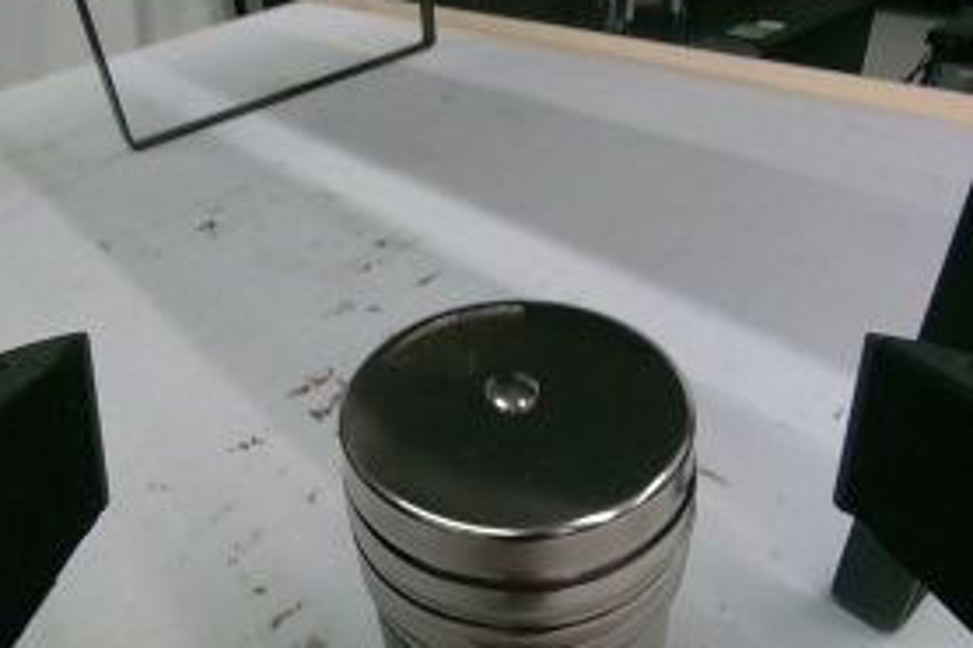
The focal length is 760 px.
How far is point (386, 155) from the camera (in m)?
0.348
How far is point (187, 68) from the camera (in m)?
0.507
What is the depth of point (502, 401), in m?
0.086
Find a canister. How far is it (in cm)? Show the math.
Pixel: (516, 474)
Edges: (351, 518), (691, 518)
Size in the image = 691 - 351 = 340 px
True size ≈ 3.6 cm
Distance = focal length · true size / size in the image = 760 · 3.6 / 340 = 8.0 cm
